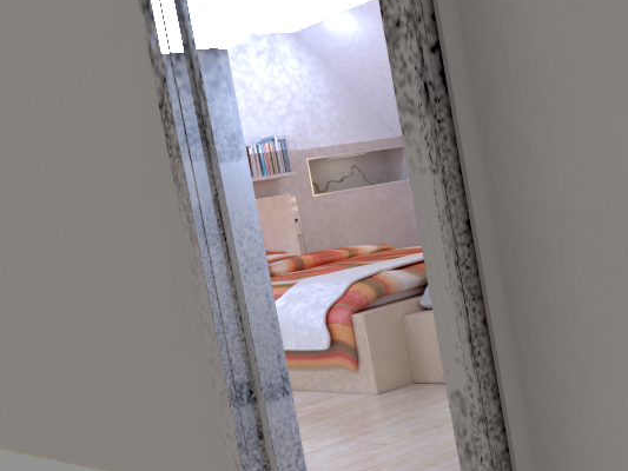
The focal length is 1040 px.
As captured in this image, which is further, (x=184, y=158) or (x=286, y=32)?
(x=286, y=32)

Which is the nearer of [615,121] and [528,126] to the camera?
[615,121]

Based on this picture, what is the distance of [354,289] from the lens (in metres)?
4.67

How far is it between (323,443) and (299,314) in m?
1.11

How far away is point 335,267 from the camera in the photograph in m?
5.68

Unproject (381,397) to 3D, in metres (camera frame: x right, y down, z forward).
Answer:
(0.29, 0.69, 4.42)

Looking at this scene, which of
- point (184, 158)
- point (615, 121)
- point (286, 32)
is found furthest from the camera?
point (286, 32)

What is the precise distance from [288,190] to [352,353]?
3588 mm

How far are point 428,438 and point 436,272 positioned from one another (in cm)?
154

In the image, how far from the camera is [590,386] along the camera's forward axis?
205cm

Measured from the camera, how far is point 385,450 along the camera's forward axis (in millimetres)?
3459

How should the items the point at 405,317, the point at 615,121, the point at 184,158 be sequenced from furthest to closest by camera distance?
the point at 405,317, the point at 184,158, the point at 615,121

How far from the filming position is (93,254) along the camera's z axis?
150 inches

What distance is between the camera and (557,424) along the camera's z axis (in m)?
2.14

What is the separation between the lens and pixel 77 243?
3.90 m

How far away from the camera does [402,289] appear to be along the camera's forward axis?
4.73m

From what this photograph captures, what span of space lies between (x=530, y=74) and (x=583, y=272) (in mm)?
403

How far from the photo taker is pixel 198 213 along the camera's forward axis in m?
2.86

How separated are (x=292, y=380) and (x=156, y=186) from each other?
74.7 inches

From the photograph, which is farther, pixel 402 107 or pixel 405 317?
pixel 405 317

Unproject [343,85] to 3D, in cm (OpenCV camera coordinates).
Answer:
(24, -119, 840)

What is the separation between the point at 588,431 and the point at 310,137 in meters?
6.24

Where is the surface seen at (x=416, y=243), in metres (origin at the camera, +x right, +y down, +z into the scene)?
(0.86, 0.06, 8.72)
